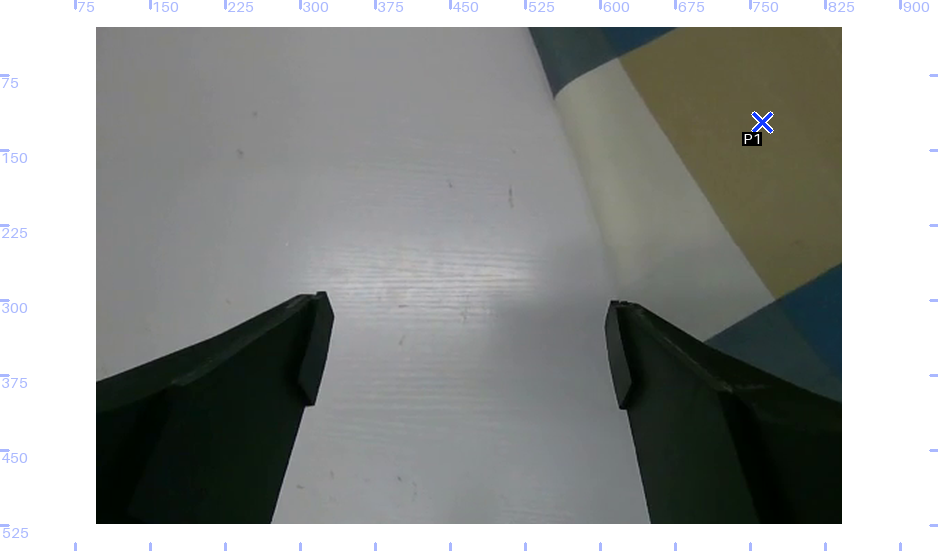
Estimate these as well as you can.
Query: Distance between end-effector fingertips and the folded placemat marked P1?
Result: About 32.1 cm
